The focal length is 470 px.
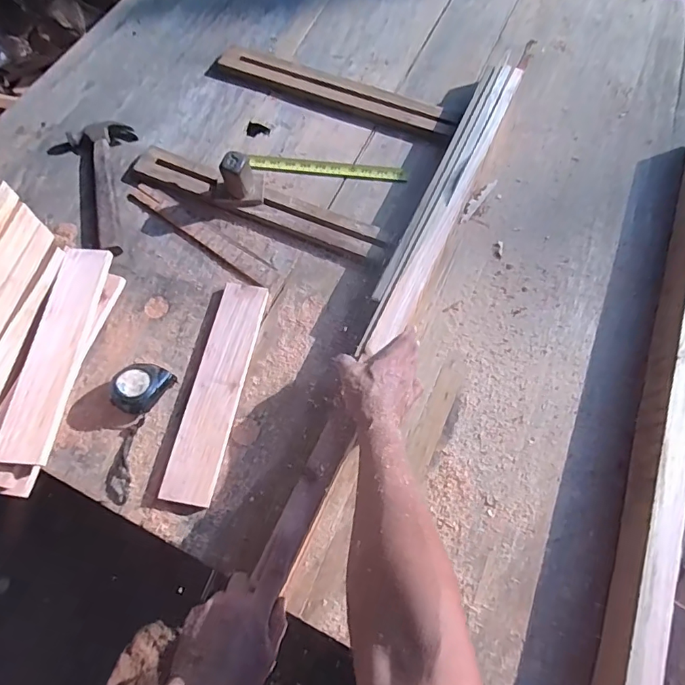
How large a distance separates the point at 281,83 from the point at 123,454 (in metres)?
0.705

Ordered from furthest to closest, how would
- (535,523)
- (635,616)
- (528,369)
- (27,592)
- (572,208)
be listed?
1. (27,592)
2. (572,208)
3. (528,369)
4. (535,523)
5. (635,616)

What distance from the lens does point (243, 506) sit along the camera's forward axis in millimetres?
569

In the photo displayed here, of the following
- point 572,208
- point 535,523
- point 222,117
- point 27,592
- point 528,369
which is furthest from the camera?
point 27,592

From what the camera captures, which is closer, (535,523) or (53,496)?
(535,523)

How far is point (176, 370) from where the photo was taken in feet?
2.100

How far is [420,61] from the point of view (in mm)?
897

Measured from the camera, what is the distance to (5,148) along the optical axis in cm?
83.6

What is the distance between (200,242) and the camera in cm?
72.6

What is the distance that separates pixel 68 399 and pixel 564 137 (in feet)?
2.881

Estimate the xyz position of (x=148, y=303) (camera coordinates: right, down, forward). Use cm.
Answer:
(-28.1, -5.7, 68.9)

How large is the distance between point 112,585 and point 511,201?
1317 millimetres

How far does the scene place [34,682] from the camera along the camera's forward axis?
109.3cm

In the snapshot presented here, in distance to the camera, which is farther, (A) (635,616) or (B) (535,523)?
(B) (535,523)

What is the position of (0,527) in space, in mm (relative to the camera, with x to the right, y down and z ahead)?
(-811, 439, 1123)

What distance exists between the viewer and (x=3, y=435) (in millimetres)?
573

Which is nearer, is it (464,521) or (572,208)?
(464,521)

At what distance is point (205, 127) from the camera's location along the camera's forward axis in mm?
834

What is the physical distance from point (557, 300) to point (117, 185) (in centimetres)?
70.7

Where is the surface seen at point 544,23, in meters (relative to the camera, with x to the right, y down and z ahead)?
(0.400, -0.633, 0.940)

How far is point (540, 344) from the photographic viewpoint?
0.649 metres

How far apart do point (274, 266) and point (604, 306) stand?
477 millimetres

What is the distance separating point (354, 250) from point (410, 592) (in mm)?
482
